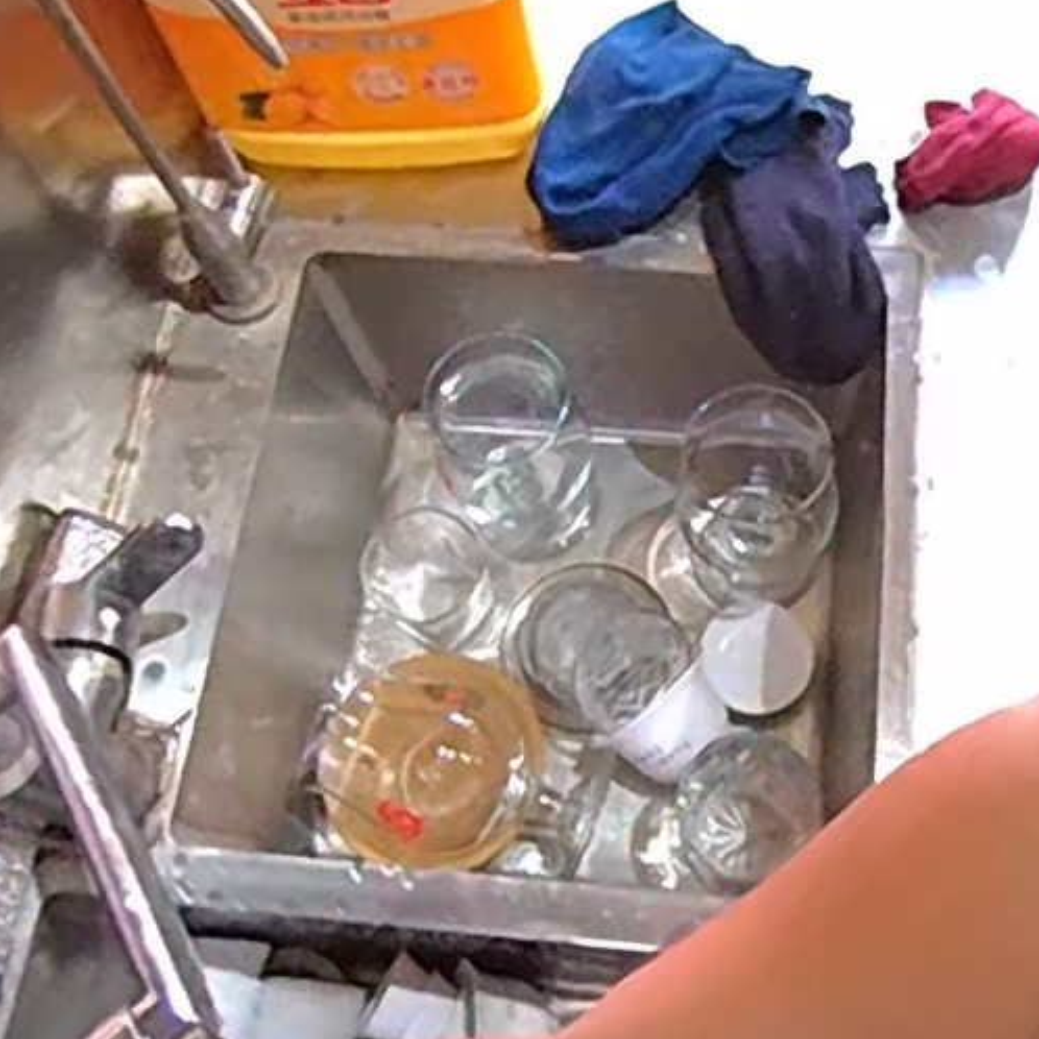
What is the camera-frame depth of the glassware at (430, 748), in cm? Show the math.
Opposite edges: (317, 761), (544, 761)
Actual size across the line of sight ≈ 13.1 cm
Size in the image = 544 - 317 = 227 px
Focal length ≈ 1270 px
Depth = focal length · actual size / size in the image = 1270 · 13.1 / 227 = 73.3 cm
